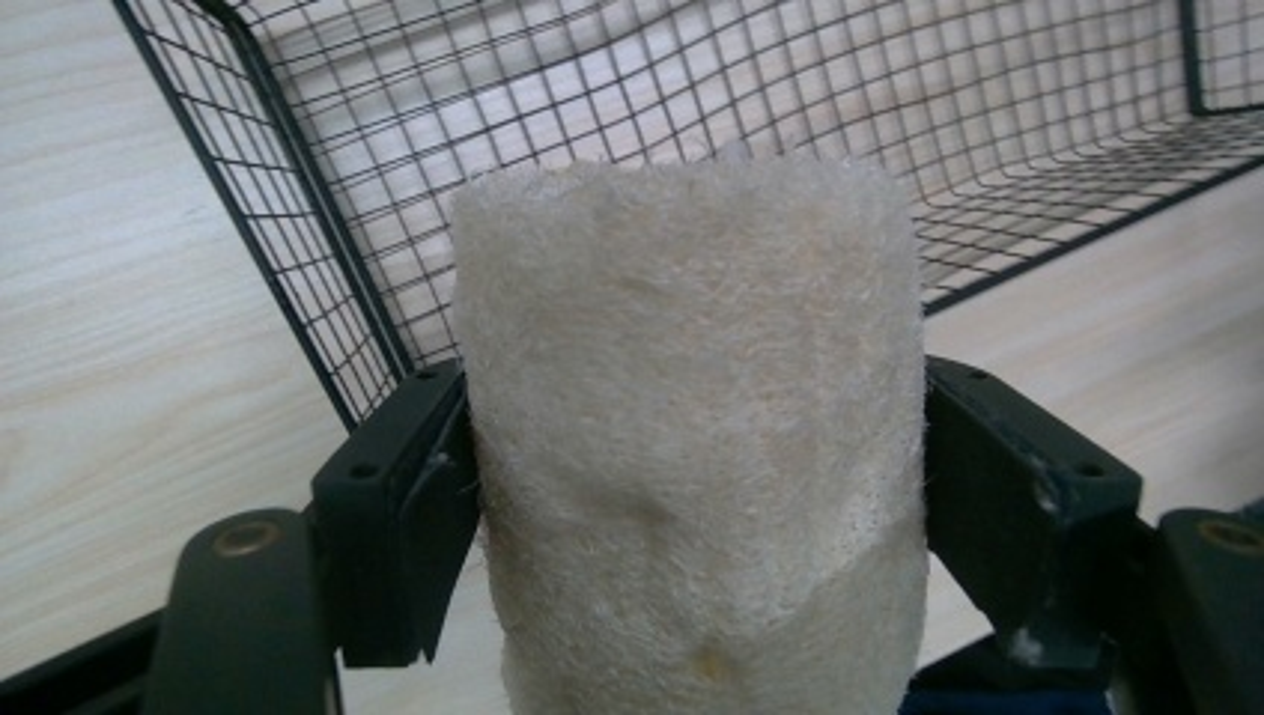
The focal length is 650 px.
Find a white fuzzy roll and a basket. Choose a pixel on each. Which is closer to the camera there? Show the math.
White fuzzy roll: at (690, 311), depth ≈ 6.6 cm
Basket: at (1056, 114), depth ≈ 27.6 cm
Comparison: 6.6 < 27.6
Closer: white fuzzy roll
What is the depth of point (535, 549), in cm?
7.9
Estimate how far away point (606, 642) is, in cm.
7.6
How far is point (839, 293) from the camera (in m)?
0.069
